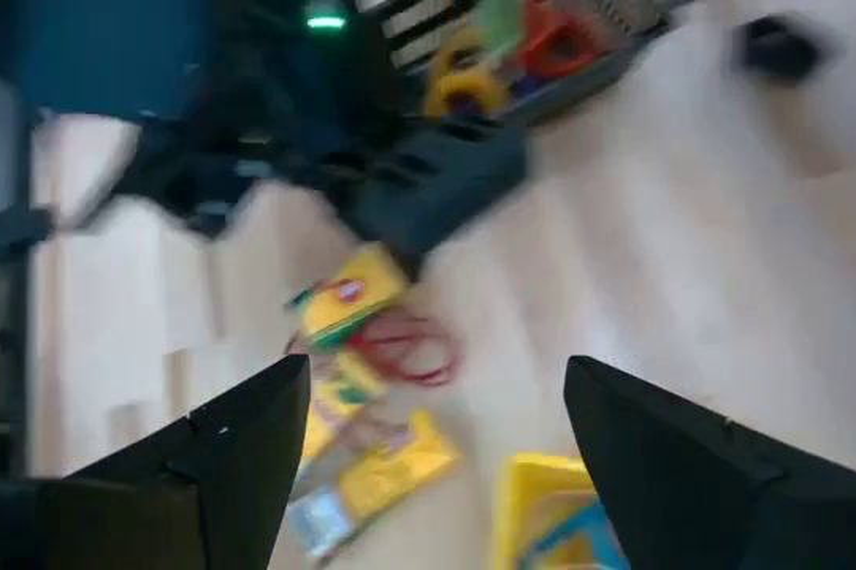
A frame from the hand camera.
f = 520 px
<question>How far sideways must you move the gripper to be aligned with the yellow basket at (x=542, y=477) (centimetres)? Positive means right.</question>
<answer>6.0</answer>
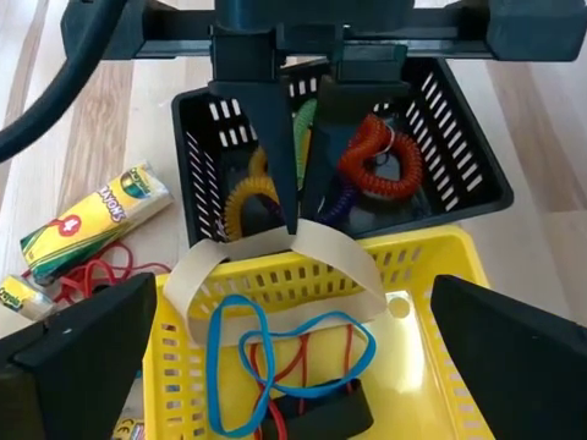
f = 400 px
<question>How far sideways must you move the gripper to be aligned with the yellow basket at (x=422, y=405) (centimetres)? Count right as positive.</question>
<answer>7.4</answer>
